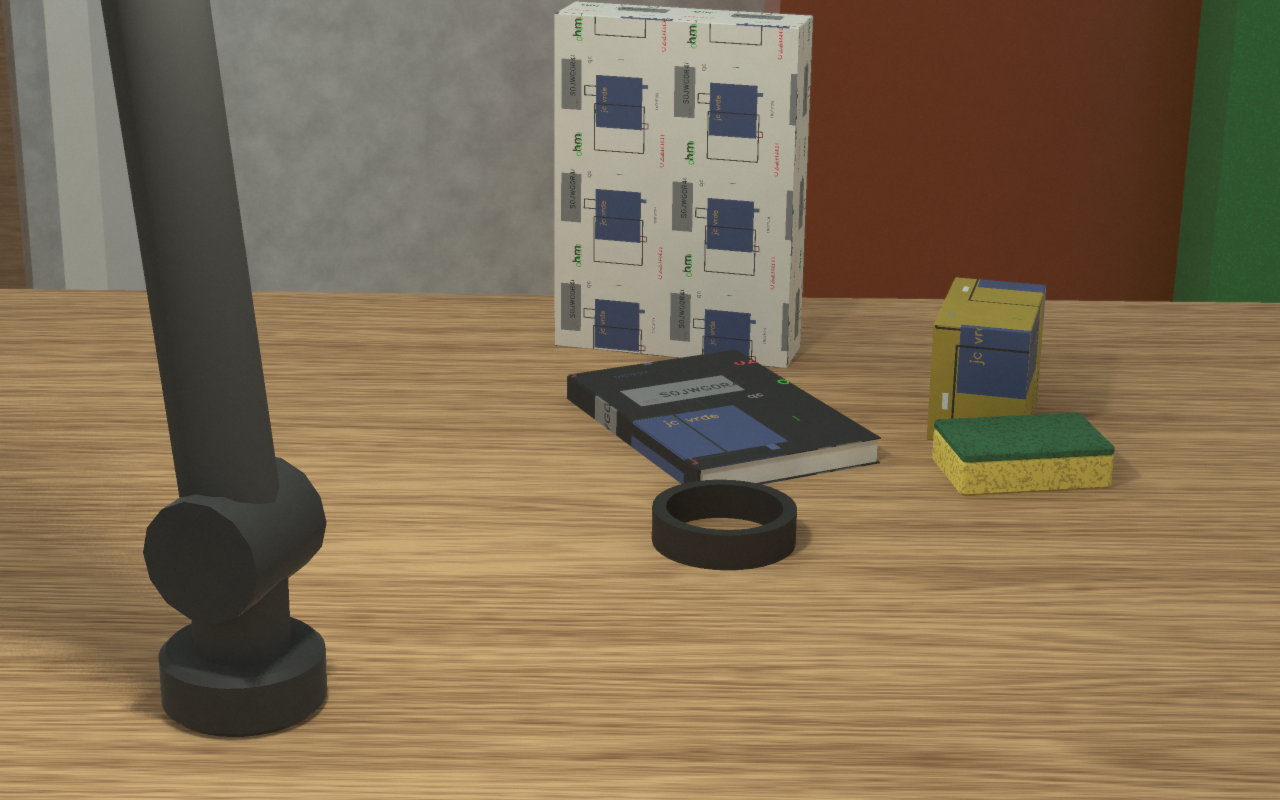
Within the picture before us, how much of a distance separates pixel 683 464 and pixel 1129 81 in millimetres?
2320

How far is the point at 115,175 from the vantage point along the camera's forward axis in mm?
3713

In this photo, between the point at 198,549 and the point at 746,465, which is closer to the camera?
the point at 198,549

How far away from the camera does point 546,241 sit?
4.356m

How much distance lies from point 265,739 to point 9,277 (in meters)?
2.731

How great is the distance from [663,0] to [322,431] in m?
2.729

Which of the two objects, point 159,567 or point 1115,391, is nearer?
point 159,567

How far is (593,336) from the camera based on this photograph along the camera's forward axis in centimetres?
181.9

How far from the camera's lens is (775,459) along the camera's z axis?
61.21 inches

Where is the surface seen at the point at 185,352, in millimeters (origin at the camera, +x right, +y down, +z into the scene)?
(-233, -24, 1152)

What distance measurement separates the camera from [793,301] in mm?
1784

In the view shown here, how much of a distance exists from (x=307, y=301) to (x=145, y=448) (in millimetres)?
359

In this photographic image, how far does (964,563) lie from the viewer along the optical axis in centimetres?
143.2

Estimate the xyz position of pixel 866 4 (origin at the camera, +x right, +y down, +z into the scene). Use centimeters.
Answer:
(36.5, -63.7, 361.6)

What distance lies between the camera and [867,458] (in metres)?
1.590

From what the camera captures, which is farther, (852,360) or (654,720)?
(852,360)

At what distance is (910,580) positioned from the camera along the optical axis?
4.614 ft
